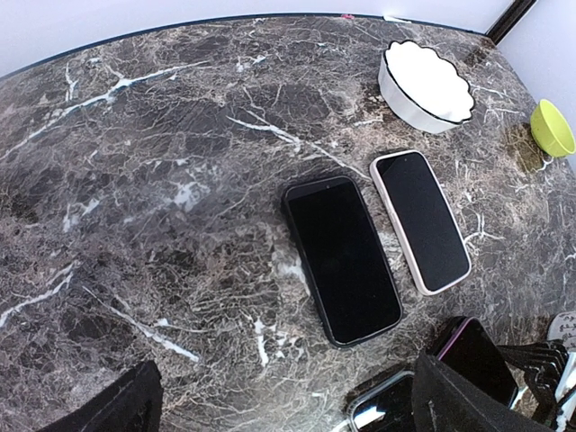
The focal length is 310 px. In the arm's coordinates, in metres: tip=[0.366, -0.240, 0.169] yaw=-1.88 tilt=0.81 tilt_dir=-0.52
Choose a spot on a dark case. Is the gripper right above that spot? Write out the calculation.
Dark case: at (342, 261)
Going straight down, the gripper lands at: (247, 351)
Offset right in the picture ≈ 0.081 m
Offset up in the picture ≈ 0.075 m
Picture right, in the arm's axes = (cos(yaw), sin(yaw)) = (cos(-1.88), sin(-1.88)) = (-0.304, -0.953)
Picture up, in the arm's axes = (-sin(yaw), cos(yaw)) = (0.953, -0.304)
Move = offset right × picture right + offset up × picture up = 0.081 × (-0.304, -0.953) + 0.075 × (0.953, -0.304) = (0.047, -0.100) m
New position = tip + move = (0.366, -0.240) + (0.047, -0.100) = (0.413, -0.340) m
Length of the move = √(0.047² + (-0.100)²) = 0.110 m
Lined up (within 0.02 m)? 0.110 ≥ 0.02, so no
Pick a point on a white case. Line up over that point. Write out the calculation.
White case: at (421, 220)
Going straight down, the gripper lands at: (247, 351)
Offset right in the picture ≈ 0.173 m
Offset up in the picture ≈ 0.117 m
Picture right, in the arm's axes = (cos(yaw), sin(yaw)) = (cos(-1.88), sin(-1.88)) = (-0.304, -0.953)
Picture up, in the arm's axes = (-sin(yaw), cos(yaw)) = (0.953, -0.304)
Move = offset right × picture right + offset up × picture up = 0.173 × (-0.304, -0.953) + 0.117 × (0.953, -0.304) = (0.059, -0.200) m
New position = tip + move = (0.366, -0.240) + (0.059, -0.200) = (0.425, -0.440) m
Length of the move = √(0.059² + (-0.200)²) = 0.209 m
Lined up before moving (within 0.02 m)? 0.209 ≥ 0.02, so no
